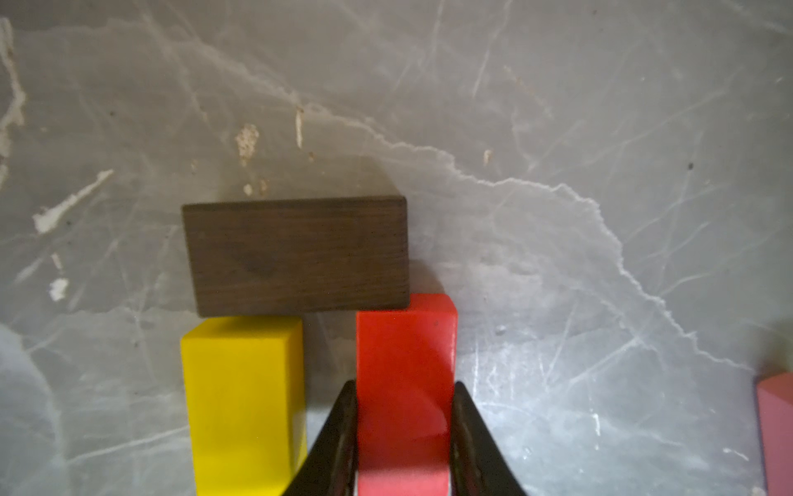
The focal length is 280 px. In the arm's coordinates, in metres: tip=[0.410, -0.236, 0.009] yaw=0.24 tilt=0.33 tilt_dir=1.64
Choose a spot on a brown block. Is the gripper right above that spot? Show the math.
Brown block: at (295, 255)
Spot straight below the gripper: (399, 396)
Offset right in the image ≈ -0.029 m
Offset up in the image ≈ 0.049 m
Image right, in the arm's axes = (cos(yaw), sin(yaw)) = (cos(0.24), sin(0.24)) = (0.971, 0.238)
Image up, in the arm's axes = (-sin(yaw), cos(yaw)) = (-0.238, 0.971)
Move = offset right × image right + offset up × image up = -0.029 × (0.971, 0.238) + 0.049 × (-0.238, 0.971) = (-0.040, 0.041) m
Goal = tip + move = (0.410, -0.236) + (-0.040, 0.041) = (0.370, -0.195) m
Length of the move = √((-0.040)² + 0.041²) = 0.057 m
Lined up (within 0.02 m)? 0.057 ≥ 0.02, so no
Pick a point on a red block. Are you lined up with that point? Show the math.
Red block: at (405, 339)
Spot straight below the gripper: (399, 396)
Offset right in the image ≈ 0.001 m
Offset up in the image ≈ 0.026 m
Image right, in the arm's axes = (cos(yaw), sin(yaw)) = (cos(0.24), sin(0.24)) = (0.971, 0.238)
Image up, in the arm's axes = (-sin(yaw), cos(yaw)) = (-0.238, 0.971)
Move = offset right × image right + offset up × image up = 0.001 × (0.971, 0.238) + 0.026 × (-0.238, 0.971) = (-0.005, 0.025) m
Goal = tip + move = (0.410, -0.236) + (-0.005, 0.025) = (0.405, -0.211) m
Length of the move = √((-0.005)² + 0.025²) = 0.025 m
Lined up (within 0.02 m)? 0.025 ≥ 0.02, so no
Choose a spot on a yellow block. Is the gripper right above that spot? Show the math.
Yellow block: at (243, 387)
Spot straight below the gripper: (399, 396)
Offset right in the image ≈ -0.046 m
Offset up in the image ≈ 0.013 m
Image right, in the arm's axes = (cos(yaw), sin(yaw)) = (cos(0.24), sin(0.24)) = (0.971, 0.238)
Image up, in the arm's axes = (-sin(yaw), cos(yaw)) = (-0.238, 0.971)
Move = offset right × image right + offset up × image up = -0.046 × (0.971, 0.238) + 0.013 × (-0.238, 0.971) = (-0.048, 0.002) m
Goal = tip + move = (0.410, -0.236) + (-0.048, 0.002) = (0.362, -0.234) m
Length of the move = √((-0.048)² + 0.002²) = 0.048 m
Lined up (within 0.02 m)? 0.048 ≥ 0.02, so no
